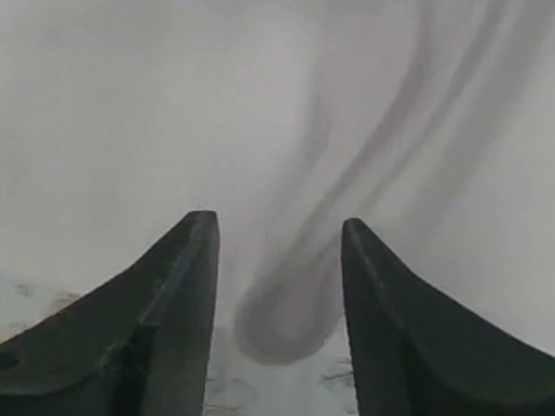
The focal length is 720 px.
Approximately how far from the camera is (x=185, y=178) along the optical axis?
0.198m

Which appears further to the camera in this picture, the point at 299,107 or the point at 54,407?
the point at 299,107

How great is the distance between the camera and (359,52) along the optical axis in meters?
0.178

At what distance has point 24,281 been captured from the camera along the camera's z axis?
20.6 cm

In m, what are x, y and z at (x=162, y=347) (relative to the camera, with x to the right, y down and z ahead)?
(-0.013, 0.016, 0.085)

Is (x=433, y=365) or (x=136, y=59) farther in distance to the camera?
(x=136, y=59)

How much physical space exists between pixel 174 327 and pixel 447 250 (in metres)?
0.100

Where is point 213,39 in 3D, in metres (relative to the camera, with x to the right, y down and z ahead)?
(-0.017, -0.045, 0.190)

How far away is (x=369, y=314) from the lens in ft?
0.306

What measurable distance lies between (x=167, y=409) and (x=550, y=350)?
0.119 metres

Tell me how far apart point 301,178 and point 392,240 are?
2.8 cm

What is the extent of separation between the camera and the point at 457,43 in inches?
6.58

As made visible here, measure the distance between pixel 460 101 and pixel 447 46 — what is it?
0.044 feet

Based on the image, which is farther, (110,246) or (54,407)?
(110,246)

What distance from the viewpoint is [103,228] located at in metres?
0.202

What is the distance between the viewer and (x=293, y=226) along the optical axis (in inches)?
7.34

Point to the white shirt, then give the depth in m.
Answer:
(295, 305), 0.197 m

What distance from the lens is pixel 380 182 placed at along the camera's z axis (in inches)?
7.08
